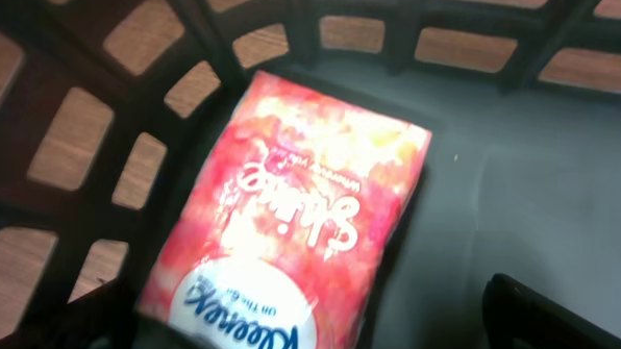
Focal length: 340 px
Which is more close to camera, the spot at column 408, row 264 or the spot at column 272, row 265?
the spot at column 272, row 265
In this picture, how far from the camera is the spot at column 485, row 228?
10.4 cm
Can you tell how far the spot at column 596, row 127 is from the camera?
10.1 cm
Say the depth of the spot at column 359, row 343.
10.0 cm
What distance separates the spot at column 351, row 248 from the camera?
8.4 cm
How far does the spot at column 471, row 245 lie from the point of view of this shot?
10.4 cm
